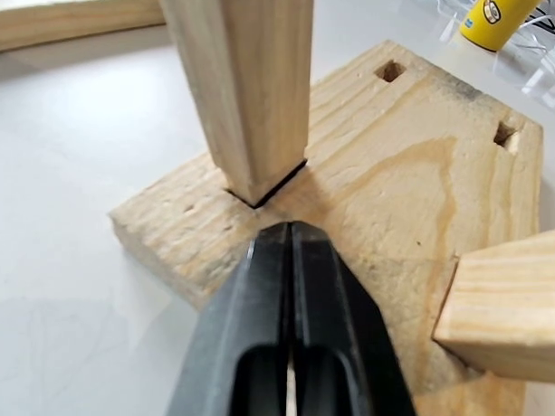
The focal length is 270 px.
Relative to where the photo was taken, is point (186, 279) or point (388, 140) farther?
point (388, 140)

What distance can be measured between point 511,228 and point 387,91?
96 mm

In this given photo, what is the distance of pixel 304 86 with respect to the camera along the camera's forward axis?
0.296ft

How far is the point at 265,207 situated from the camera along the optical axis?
4.17 inches

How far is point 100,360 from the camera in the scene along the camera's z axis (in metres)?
0.08

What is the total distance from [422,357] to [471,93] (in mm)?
172

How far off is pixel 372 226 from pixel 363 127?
5.8 cm

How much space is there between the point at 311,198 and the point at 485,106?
144 millimetres

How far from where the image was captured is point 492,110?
0.17 meters

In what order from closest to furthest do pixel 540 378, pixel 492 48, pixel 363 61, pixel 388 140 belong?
pixel 540 378, pixel 388 140, pixel 363 61, pixel 492 48

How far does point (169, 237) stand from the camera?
0.09 m

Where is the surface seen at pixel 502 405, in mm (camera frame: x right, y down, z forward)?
(69, 61, 79)

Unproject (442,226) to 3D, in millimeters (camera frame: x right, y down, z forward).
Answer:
(68, 8, 112)

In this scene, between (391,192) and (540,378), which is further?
(391,192)

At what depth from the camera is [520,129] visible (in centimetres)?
16.4

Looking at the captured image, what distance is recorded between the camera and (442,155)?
138 millimetres

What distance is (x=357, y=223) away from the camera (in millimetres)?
106

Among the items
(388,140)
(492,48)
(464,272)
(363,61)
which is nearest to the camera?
(464,272)

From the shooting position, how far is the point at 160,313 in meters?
0.09

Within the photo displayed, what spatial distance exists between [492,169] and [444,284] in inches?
3.16

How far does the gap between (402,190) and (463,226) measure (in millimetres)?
28

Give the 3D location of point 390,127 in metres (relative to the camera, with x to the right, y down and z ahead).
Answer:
(0.059, -0.042, 0.144)

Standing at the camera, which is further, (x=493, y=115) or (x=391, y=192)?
(x=493, y=115)
